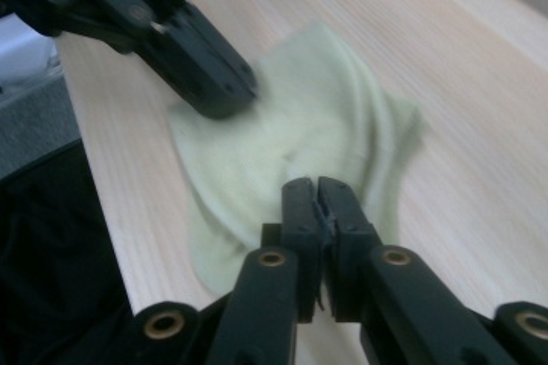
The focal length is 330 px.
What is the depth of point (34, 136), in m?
0.949
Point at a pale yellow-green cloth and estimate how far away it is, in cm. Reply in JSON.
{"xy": [324, 126], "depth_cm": 12.1}
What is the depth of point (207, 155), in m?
0.143
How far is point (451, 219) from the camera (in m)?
0.119
